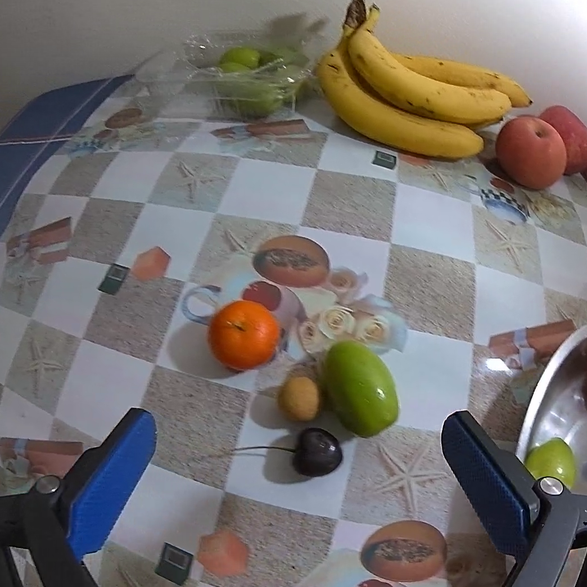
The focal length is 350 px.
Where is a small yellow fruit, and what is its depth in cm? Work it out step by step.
Location: (297, 397)
Edge pixels: (298, 376), (298, 420)
Span in the image = 420 - 376 = 44 px
True span: about 2.4 cm
Distance = focal length * true span / span in the image = 350 * 2.4 / 44 = 19.1 cm
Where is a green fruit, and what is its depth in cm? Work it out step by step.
Location: (360, 387)
Edge pixels: (329, 398), (391, 376)
Span in the image = sqrt((391 - 329)^2 + (398 - 376)^2) = 66 px
True span: about 3.4 cm
Distance = focal length * true span / span in the image = 350 * 3.4 / 66 = 18.0 cm
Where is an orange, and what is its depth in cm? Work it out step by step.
Location: (244, 334)
Edge pixels: (212, 350), (275, 319)
Span in the image = sqrt((275 - 212)^2 + (350 - 319)^2) = 70 px
True span: about 3.9 cm
Distance = focal length * true span / span in the image = 350 * 3.9 / 70 = 19.5 cm
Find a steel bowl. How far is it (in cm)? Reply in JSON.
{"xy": [569, 405], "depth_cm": 18.2}
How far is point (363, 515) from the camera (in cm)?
16.5
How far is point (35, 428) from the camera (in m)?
0.184
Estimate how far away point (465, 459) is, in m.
0.089
